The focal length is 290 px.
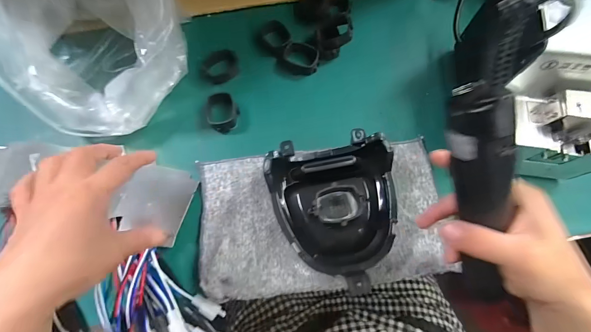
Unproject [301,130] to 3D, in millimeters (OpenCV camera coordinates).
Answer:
(9, -55, 447)

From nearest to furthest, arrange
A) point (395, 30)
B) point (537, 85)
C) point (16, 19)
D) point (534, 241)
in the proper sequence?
point (534, 241) → point (537, 85) → point (16, 19) → point (395, 30)

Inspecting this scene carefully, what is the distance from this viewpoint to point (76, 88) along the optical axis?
376 millimetres

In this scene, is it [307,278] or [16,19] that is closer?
[307,278]

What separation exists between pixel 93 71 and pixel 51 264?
31.5 cm

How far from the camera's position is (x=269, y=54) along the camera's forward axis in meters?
0.40

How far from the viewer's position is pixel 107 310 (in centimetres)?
29.7

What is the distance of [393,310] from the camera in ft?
1.60

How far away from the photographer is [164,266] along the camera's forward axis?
31.5 cm

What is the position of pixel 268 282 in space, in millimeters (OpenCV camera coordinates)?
(-28, 120, 300)

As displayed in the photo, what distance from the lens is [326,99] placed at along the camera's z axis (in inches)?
18.00

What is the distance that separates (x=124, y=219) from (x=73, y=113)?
0.509 ft

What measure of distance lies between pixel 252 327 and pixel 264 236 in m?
0.25

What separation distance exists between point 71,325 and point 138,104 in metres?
0.24

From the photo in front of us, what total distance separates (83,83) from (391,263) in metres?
0.44

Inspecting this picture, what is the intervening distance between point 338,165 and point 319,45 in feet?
0.62

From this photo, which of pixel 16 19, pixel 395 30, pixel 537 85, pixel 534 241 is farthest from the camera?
pixel 395 30

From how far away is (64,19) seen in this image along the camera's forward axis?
0.37 m

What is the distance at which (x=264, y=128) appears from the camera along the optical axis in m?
0.42

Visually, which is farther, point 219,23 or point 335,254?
point 219,23

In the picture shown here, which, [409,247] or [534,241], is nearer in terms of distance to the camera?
[534,241]

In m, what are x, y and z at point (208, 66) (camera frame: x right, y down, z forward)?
(-0.117, -0.134, 0.392)

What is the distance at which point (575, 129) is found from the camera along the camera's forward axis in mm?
267
